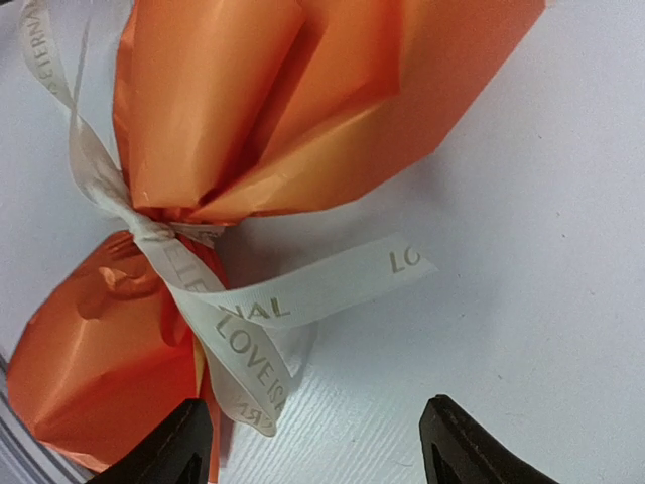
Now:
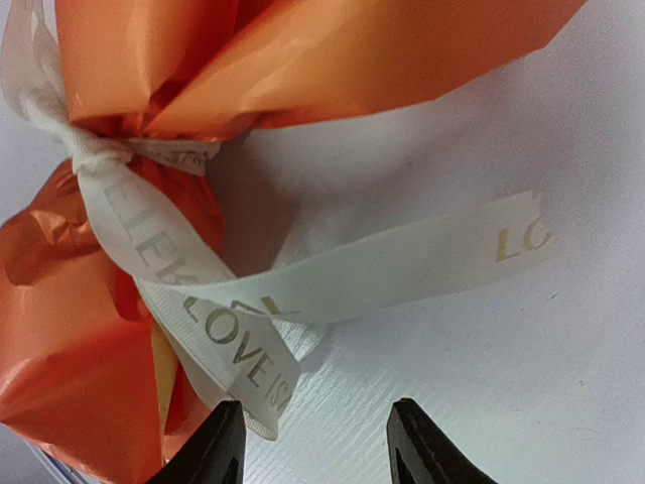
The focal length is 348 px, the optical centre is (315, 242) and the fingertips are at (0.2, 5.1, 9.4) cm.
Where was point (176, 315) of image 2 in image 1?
[210, 332]
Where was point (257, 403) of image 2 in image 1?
[262, 399]
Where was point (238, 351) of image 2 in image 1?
[250, 358]
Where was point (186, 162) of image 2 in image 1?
[206, 239]
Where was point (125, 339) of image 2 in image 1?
[167, 361]
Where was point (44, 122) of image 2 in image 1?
[112, 206]
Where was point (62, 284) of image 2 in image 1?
[122, 319]
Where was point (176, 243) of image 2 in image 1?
[208, 286]
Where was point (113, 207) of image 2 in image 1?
[170, 260]
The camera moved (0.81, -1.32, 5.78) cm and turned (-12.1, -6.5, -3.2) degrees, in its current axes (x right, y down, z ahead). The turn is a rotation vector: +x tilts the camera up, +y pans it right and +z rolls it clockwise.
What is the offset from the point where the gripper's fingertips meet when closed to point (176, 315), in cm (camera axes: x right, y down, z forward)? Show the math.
In image 1: (210, 332)
Lens distortion: small
Corrected for the turn = (210, 332) rotated by (12.1, 6.5, 3.2) degrees = (252, 251)
Disparity in x = 252 - 176 = 76 px
Pixels from centre = 252 - 315 = -63 px
Depth = (focal length · move right - pixels from centre · move ahead) / disparity = (348 · 0.81 - (-63) · 5.78) / 76 = (281.88 - (-364.14)) / 76 = 646.02 / 76 = 8.5 cm
Right of the camera ≈ -3.6 cm
Down from the camera ≈ 1.9 cm
From the fingertips = (right, down, depth) - fingertips = (-3.6, 1.9, 8.5) - (0.2, 5.1, 9.4) = (-3.8, -3.2, -0.9) cm
Would closing now pinch that exact spot? no
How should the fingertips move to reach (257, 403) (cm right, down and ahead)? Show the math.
In image 1: (262, 399)
Lens distortion: large, but it mostly cancels out here
Corrected for the turn = (262, 399) rotated by (12.1, 6.5, 3.2) degrees = (298, 314)
Disparity in y = 314 - 403 = -89 px
Pixels from centre = 314 - 242 = 72 px
Depth = (focal length · move down - pixels from centre · move ahead) / disparity = (348 · (-1.32) - 72 · 5.78) / (-89) = (-459.36 - 416.16) / (-89) = -875.52 / (-89) = 9.8 cm
Right of the camera ≈ -1.8 cm
Down from the camera ≈ 5.0 cm
From the fingertips = (right, down, depth) - fingertips = (-1.8, 5.0, 9.8) - (0.2, 5.1, 9.4) = (-2.0, -0.1, 0.4) cm
Would closing now pinch that exact spot? maybe
